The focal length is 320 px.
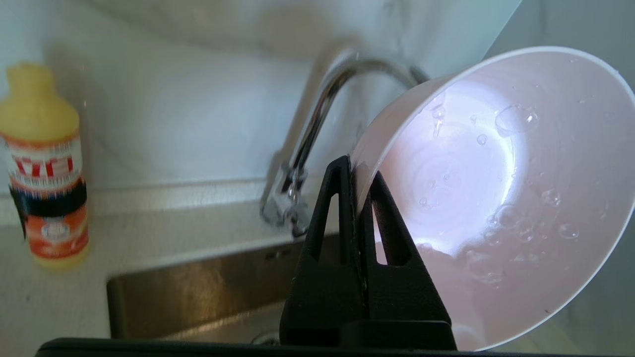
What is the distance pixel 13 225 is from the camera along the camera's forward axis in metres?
0.39

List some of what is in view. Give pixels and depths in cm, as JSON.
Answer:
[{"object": "pale pink bowl", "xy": [496, 199], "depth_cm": 18.3}, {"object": "yellow bottle", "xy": [47, 163], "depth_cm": 30.9}]

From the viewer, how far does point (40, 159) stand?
30.4cm

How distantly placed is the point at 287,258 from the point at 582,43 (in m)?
0.58

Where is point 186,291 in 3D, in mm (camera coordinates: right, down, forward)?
(-196, 159, 472)

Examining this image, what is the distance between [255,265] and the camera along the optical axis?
519mm

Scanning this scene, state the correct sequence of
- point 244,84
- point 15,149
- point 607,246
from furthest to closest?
point 244,84 → point 15,149 → point 607,246

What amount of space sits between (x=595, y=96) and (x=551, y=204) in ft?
0.20

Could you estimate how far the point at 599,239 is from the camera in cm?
16.0

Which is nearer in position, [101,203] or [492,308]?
[492,308]

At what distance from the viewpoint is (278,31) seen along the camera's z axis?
411 millimetres

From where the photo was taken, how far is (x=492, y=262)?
0.18 m

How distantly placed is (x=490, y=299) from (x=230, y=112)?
0.39 meters

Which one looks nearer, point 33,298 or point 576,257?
point 576,257

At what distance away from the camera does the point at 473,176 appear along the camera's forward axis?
0.17 metres

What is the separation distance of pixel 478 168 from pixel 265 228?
398mm

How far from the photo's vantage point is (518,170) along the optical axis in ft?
0.58

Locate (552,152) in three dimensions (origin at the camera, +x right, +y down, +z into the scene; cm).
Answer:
(12.1, -1.6, 16.5)
